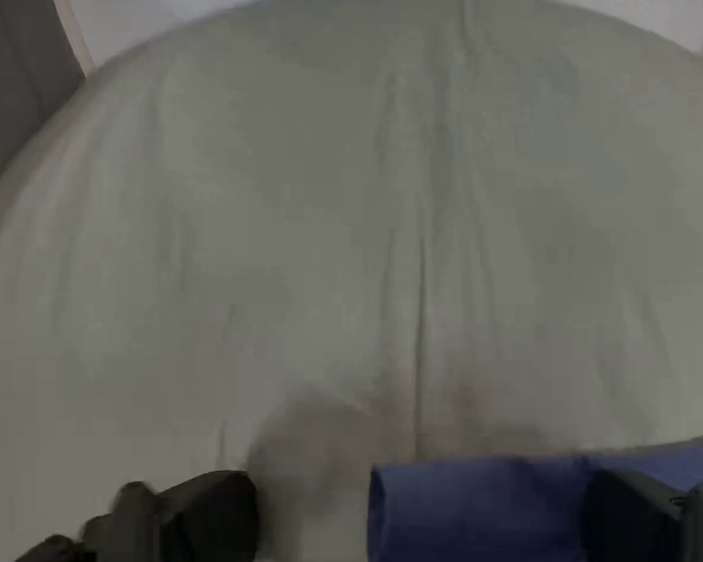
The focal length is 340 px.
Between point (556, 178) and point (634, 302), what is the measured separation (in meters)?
0.057

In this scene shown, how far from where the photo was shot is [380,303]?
9.7cm

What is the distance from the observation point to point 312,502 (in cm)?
7.6

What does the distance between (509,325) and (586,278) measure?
3.3 centimetres

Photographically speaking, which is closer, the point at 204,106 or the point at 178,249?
the point at 178,249

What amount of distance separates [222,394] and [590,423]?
103 mm

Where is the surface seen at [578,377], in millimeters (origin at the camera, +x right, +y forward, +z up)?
(60, 74, -25)

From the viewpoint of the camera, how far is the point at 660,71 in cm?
17.9

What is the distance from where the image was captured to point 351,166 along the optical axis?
5.11 inches

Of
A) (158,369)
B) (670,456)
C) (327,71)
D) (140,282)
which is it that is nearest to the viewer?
(670,456)

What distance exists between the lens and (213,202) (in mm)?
134

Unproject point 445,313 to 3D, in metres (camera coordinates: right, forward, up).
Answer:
(0.026, 0.092, -0.009)

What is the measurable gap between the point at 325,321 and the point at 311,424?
29 mm

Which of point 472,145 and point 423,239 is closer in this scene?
point 423,239

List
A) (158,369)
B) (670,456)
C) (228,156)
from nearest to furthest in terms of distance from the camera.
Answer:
(670,456), (158,369), (228,156)

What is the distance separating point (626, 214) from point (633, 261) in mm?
24

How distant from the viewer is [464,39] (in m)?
0.196

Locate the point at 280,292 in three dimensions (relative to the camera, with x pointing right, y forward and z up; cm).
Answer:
(-2.2, 10.5, -0.3)

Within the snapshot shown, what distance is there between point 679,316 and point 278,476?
0.443 feet

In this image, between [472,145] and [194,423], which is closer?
[194,423]

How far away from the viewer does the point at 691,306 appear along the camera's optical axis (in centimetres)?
7.6

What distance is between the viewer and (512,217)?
0.347 ft

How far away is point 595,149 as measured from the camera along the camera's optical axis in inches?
4.75
